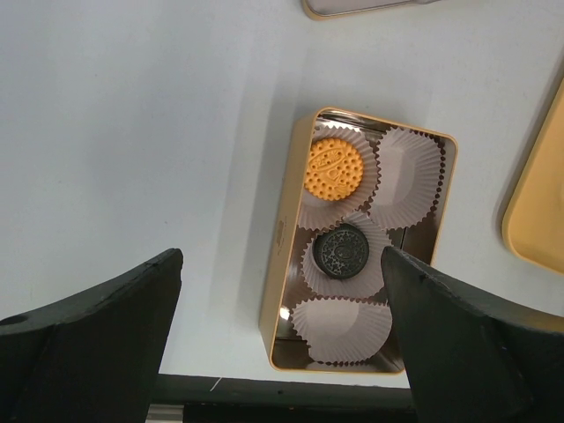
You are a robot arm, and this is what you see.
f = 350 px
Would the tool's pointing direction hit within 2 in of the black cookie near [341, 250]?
no
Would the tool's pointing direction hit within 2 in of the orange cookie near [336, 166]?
no
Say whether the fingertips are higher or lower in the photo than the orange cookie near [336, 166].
lower
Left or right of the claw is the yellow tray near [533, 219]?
right
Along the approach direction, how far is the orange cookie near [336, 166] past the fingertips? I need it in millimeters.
~113 mm
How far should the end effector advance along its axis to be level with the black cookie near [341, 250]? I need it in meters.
~0.074 m
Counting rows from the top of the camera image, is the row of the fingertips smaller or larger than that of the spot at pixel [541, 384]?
smaller
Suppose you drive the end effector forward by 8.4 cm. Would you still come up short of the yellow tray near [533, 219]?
yes
